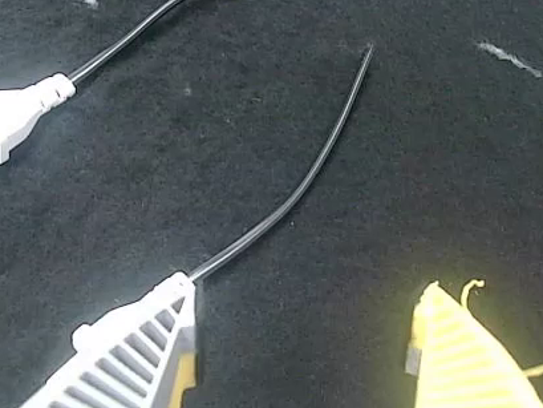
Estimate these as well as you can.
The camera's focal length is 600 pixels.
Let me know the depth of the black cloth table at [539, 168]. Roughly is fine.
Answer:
It's roughly 10in from the lens.
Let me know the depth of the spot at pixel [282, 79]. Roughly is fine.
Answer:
It's roughly 10in from the lens.
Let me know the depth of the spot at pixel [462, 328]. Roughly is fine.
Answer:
It's roughly 4in from the lens.
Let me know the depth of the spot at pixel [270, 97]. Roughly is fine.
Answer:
It's roughly 10in from the lens.
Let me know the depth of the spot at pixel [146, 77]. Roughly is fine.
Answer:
It's roughly 9in from the lens.
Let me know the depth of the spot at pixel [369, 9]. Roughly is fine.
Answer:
It's roughly 11in from the lens.
